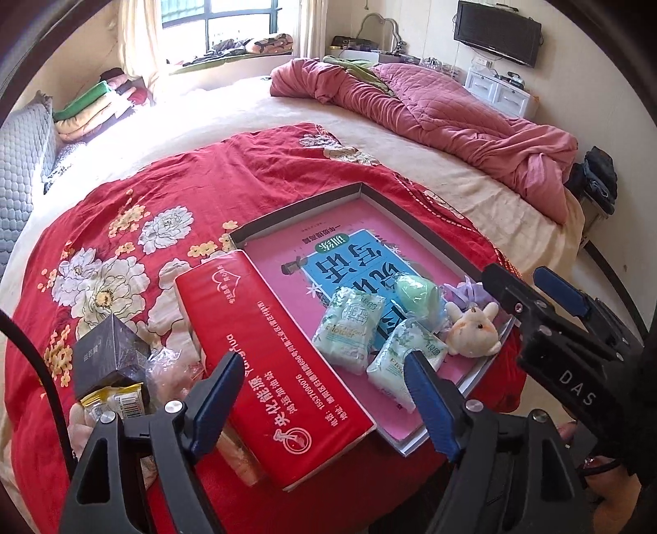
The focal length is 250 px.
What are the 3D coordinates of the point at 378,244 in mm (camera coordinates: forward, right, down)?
(333, 71, -58)

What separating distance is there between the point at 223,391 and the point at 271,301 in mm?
95

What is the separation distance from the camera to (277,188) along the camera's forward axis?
1.330ft

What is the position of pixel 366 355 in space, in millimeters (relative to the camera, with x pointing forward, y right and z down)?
(214, 35, 59)

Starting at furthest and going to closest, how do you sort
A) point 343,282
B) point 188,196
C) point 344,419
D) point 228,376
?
point 188,196
point 343,282
point 344,419
point 228,376

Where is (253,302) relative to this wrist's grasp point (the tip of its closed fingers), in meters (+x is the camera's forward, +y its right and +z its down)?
(0.046, -0.052, -0.024)

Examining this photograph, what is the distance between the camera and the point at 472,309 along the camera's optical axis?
235 mm

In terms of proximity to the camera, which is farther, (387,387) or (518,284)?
(387,387)

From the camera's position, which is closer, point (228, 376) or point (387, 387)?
point (228, 376)

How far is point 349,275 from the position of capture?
296 millimetres

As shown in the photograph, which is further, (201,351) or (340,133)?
(340,133)

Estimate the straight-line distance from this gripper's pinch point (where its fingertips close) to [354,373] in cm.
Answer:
10.0

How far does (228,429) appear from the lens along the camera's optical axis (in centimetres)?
16.3

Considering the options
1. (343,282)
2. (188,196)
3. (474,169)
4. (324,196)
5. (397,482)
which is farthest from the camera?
(474,169)

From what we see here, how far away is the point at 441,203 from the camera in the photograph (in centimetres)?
39.0

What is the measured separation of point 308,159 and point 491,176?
48.8cm

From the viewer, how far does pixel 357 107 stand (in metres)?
0.699

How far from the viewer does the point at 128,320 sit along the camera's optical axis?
0.802 ft

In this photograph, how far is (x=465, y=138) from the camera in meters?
0.517

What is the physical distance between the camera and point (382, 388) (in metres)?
0.203

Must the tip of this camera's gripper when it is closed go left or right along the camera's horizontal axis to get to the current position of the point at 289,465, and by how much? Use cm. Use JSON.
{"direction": "left", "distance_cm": 2.0}

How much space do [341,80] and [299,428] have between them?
103.8cm

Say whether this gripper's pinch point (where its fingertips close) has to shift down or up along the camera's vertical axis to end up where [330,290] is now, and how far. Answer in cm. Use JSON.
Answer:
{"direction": "up", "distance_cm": 3.2}

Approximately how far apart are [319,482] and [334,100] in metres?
1.065

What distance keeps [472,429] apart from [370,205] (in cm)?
36.3

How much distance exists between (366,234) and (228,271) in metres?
0.211

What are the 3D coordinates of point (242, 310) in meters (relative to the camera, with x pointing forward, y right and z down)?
(0.171, -0.059, 0.016)
